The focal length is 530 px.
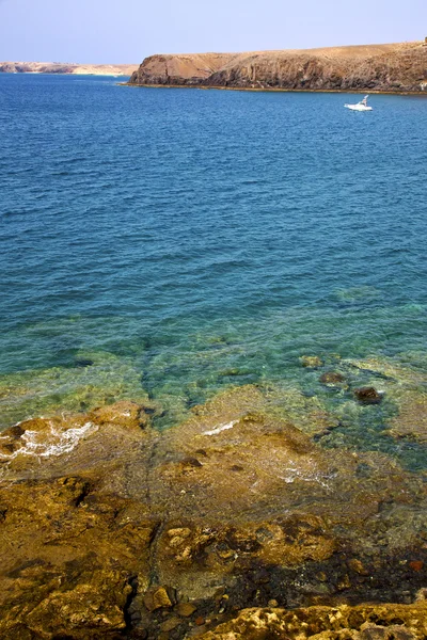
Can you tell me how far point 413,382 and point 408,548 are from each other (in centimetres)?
968

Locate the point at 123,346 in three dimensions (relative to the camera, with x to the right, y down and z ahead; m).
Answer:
(-4.27, 1.24, 25.20)

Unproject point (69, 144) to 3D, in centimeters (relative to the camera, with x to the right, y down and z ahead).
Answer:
(-1933, -2364, 7175)

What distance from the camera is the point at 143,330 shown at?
2672 cm

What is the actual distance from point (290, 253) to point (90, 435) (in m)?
22.4

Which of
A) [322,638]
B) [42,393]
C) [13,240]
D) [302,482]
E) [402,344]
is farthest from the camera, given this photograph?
[13,240]

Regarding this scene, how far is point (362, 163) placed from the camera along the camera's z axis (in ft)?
210

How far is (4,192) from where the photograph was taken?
46875mm

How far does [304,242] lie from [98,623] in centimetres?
3124

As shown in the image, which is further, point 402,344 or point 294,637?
point 402,344

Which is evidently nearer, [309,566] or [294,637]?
[294,637]

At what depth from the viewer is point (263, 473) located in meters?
16.6

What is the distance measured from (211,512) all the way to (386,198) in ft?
136

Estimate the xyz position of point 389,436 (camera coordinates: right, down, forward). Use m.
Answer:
(6.19, 4.12, 18.80)

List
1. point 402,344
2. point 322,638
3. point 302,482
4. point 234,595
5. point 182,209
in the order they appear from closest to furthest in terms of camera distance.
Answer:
point 322,638
point 234,595
point 302,482
point 402,344
point 182,209

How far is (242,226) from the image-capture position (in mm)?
41344

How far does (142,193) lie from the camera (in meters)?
49.2

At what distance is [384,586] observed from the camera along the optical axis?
12.5 metres

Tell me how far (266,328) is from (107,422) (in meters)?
10.7

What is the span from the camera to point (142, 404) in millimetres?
20625

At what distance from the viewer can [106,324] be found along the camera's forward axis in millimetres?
27234

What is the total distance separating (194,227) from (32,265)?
42.5 feet
